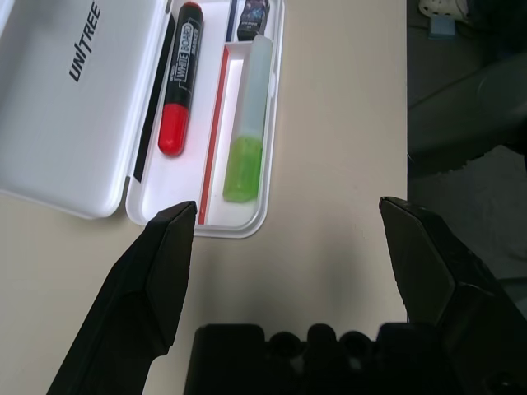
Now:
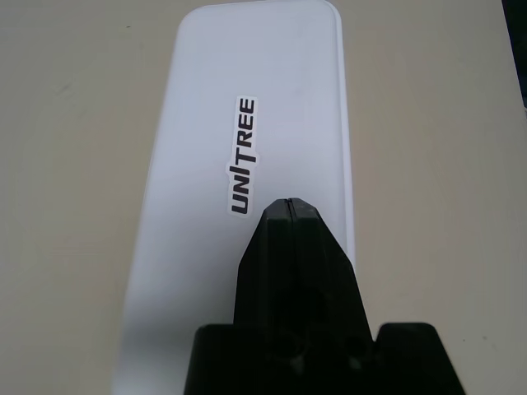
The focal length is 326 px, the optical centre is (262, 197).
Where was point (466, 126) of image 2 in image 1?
[361, 65]
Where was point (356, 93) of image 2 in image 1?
[292, 44]
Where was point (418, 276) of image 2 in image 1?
[316, 156]
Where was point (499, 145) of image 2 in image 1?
[381, 77]
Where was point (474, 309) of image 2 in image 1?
[347, 173]
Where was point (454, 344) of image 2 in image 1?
[332, 192]
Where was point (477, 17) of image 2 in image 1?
out of view
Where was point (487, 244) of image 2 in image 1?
[362, 137]
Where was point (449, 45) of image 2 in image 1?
[359, 11]
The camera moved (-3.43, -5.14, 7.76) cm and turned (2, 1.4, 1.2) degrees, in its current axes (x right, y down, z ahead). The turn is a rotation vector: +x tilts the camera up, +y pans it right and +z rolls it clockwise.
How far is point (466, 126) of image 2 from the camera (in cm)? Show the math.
In image 1: (361, 65)
Lens distortion: small
Corrected for the turn = (361, 65) rotated by (-2, -1.4, -1.2) degrees = (348, 77)
Parallax in x = 348 - 466 = -118 px
Pixels from centre = 348 - 262 = 86 px
Depth = (focal length * move right - pixels from centre * move ahead) / parallax = (326 * (-3.43) - 86 * 7.76) / (-118) = (-1118.18 - 667.36) / (-118) = -1785.54 / (-118) = 15.1 cm
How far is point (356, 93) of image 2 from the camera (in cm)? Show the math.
In image 1: (292, 44)
Lens distortion: small
Corrected for the turn = (292, 44) rotated by (-2, -1.4, -1.2) degrees = (281, 57)
Parallax in x = 281 - 356 = -75 px
Pixels from centre = 281 - 262 = 19 px
Depth = (focal length * move right - pixels from centre * move ahead) / parallax = (326 * (-3.43) - 19 * 7.76) / (-75) = (-1118.18 - 147.44) / (-75) = -1265.62 / (-75) = 16.9 cm
